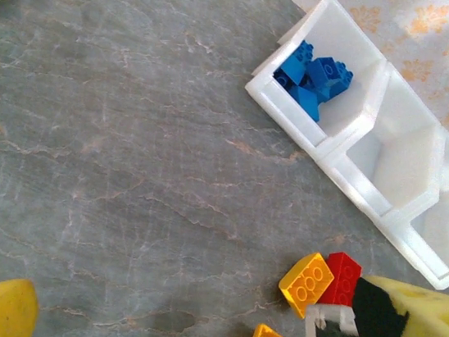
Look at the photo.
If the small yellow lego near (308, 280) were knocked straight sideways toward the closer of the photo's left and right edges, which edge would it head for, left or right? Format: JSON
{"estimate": "right"}

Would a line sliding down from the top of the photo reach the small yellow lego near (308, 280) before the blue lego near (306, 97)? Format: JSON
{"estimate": "no"}

